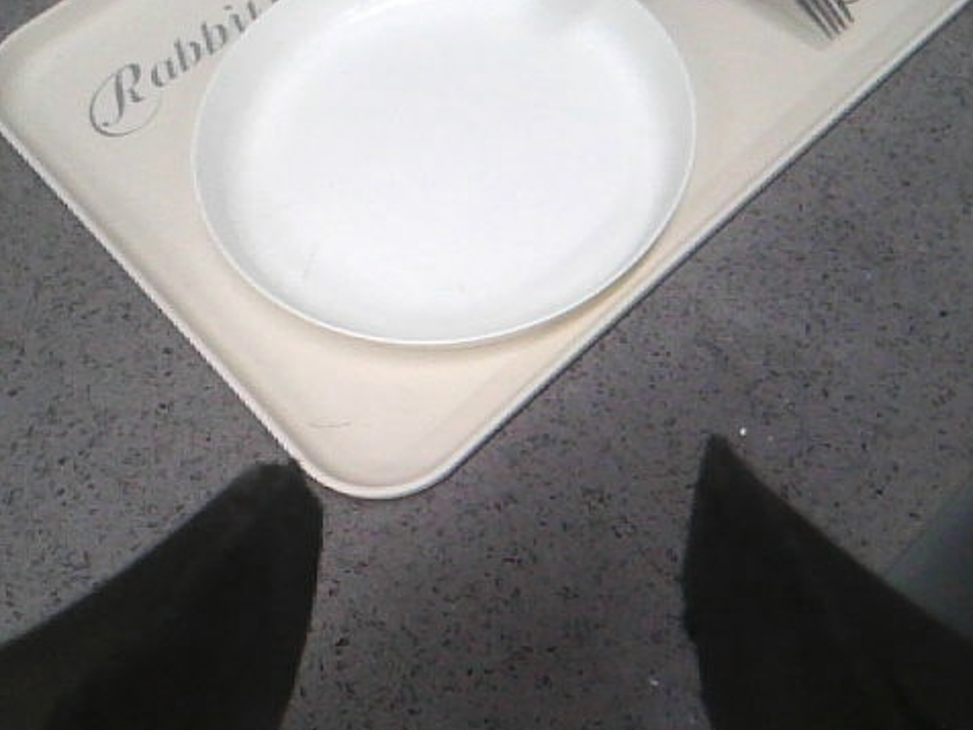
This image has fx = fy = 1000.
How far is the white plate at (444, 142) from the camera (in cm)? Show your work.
Physical size ≈ 18.3 cm
Edges: (195, 142), (691, 142)
Size in pixels = 691 - 195 = 496 px
Distance from the camera = focal length × physical size / size in pixels = 1000 × 18.3 / 496 = 36.9 cm
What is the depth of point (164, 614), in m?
0.082
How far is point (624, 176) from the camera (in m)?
0.369
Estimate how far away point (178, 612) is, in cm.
8.4
